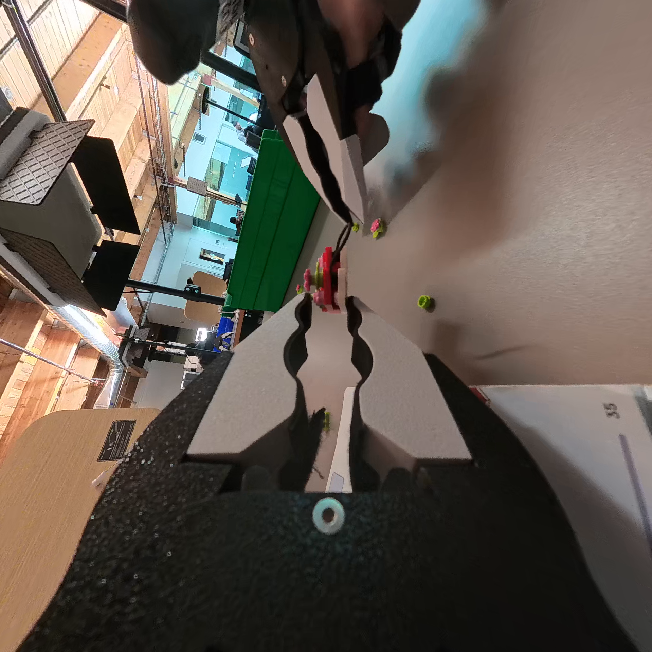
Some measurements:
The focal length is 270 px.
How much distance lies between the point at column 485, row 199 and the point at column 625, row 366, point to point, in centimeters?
9.3 centimeters

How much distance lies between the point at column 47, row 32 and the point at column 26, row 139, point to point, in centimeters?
508.1 centimeters

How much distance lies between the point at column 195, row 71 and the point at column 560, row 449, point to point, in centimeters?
720.6 centimeters

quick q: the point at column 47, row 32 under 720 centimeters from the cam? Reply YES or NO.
YES

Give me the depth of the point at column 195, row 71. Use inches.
196.1 inches

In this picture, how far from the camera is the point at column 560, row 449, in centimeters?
8.4 centimeters

